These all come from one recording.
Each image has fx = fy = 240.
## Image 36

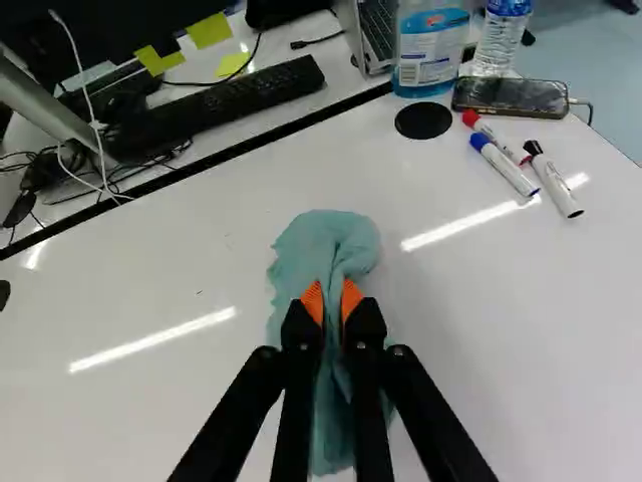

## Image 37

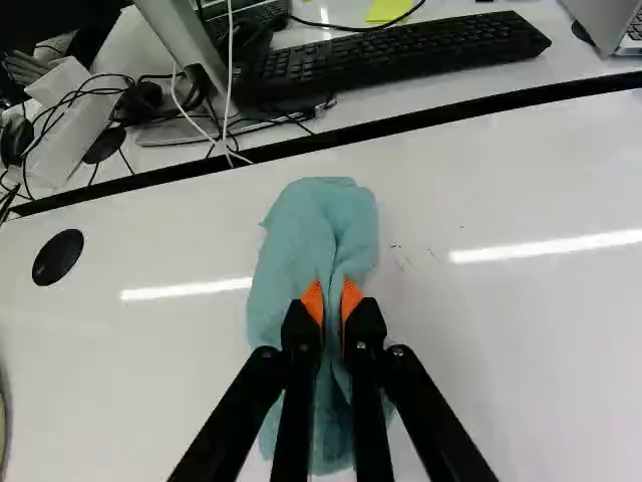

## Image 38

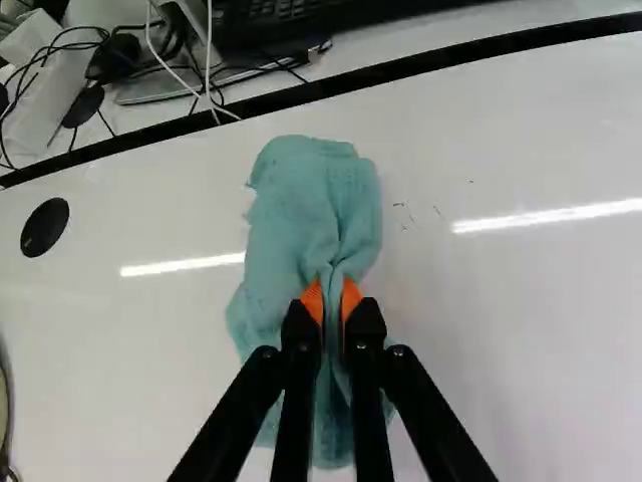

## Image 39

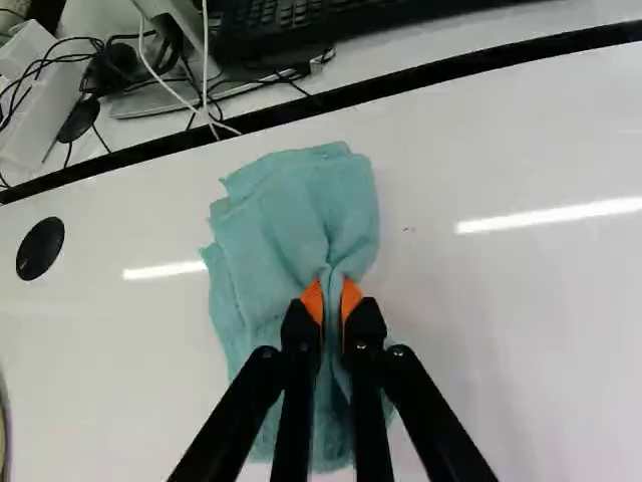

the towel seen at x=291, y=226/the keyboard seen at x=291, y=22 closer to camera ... the towel
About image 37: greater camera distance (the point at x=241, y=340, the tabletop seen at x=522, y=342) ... the point at x=241, y=340
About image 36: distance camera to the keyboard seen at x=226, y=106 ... 18.1 inches
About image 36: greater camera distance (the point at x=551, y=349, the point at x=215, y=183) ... the point at x=215, y=183
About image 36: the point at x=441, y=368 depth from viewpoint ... 9.5 inches
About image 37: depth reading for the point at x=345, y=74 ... 13.5 inches
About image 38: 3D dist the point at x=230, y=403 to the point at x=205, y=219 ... 8.8 inches
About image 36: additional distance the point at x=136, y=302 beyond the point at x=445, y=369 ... 4.1 inches
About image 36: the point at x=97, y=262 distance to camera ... 15.5 inches
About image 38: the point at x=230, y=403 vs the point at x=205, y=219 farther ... the point at x=205, y=219
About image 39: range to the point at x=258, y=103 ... 11.9 inches
